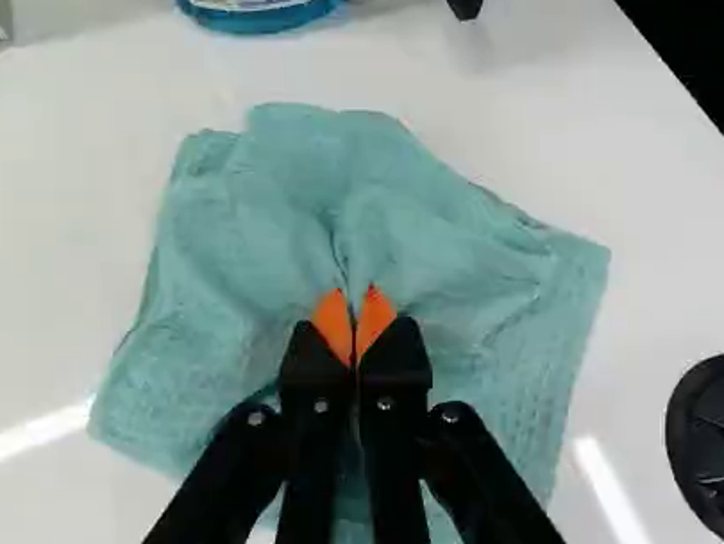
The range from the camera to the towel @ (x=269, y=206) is 20.8cm.
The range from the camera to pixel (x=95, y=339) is 21.6cm.
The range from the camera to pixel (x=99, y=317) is 21.9cm.
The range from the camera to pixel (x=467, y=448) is 11.9cm.
